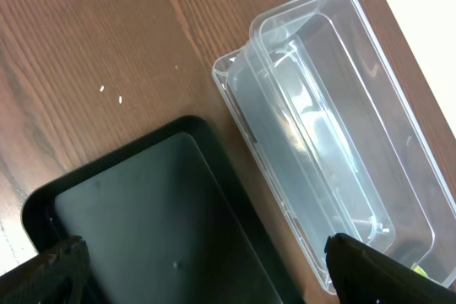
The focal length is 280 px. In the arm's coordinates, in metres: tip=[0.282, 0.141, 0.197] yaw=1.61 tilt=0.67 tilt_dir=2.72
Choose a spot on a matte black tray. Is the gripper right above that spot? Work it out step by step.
Matte black tray: pixel (154, 203)
Going straight down, the gripper lands at: (139, 209)
Offset right in the picture ≈ 0.014 m
Offset up in the picture ≈ 0.006 m
Picture right, in the arm's axes = (cos(yaw), sin(yaw)) = (cos(1.61), sin(1.61)) = (-0.039, 0.999)
Picture up, in the arm's axes = (-sin(yaw), cos(yaw)) = (-0.999, -0.039)
Move = offset right × picture right + offset up × picture up = 0.014 × (-0.039, 0.999) + 0.006 × (-0.999, -0.039) = (-0.007, 0.014) m
Goal = tip + move = (0.282, 0.141) + (-0.007, 0.014) = (0.275, 0.155) m
Distance to move = √((-0.007)² + 0.014²) = 0.016 m
Lined up (within 0.02 m)? 0.016 < 0.02, so yes
